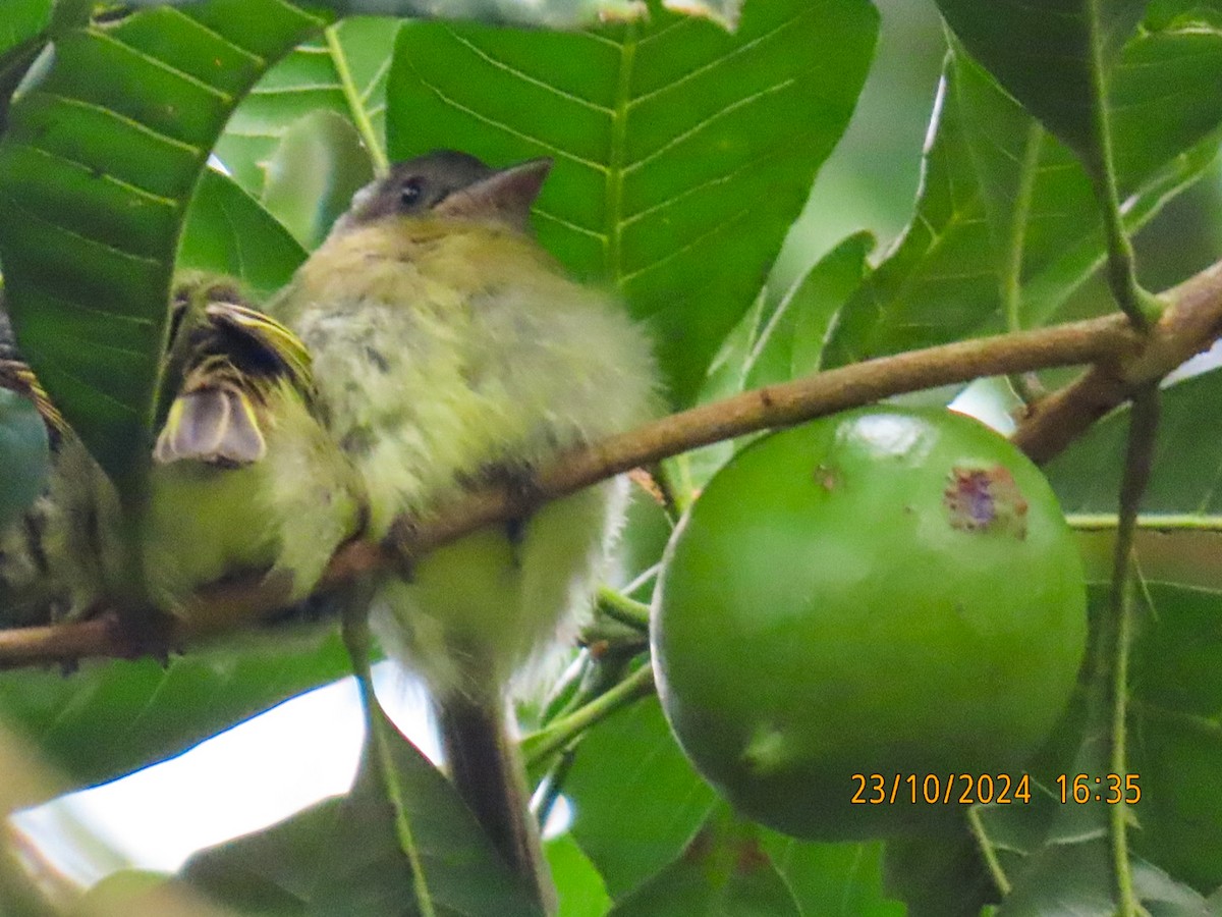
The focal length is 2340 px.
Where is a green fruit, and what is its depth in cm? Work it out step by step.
Location: (869, 619)
Edges: (701, 770), (1038, 470)
Apparent size = sqrt((1038 - 701)**2 + (770 - 470)**2) = 451 px
Real size ~ 6.0 cm
Distance from the camera = focal length * real size / apparent size = 2340 * 6.0 / 451 = 31.1 cm
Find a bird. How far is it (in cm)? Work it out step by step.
Location: (239, 460)
Edges: (227, 279), (230, 624)
Apparent size = sqrt((230 - 227)**2 + (624 - 279)**2) = 345 px
Real size ~ 5.4 cm
Distance from the camera = focal length * real size / apparent size = 2340 * 5.4 / 345 = 36.6 cm
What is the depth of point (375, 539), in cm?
36.2
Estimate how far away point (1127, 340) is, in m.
0.32
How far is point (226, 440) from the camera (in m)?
0.35
